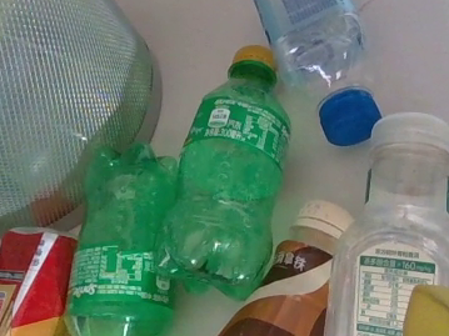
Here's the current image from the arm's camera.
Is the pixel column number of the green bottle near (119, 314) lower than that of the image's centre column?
yes

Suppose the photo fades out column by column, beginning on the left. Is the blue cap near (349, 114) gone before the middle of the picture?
no

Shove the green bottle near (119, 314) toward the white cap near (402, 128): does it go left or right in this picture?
right

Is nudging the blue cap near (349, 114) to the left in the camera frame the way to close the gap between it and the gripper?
yes

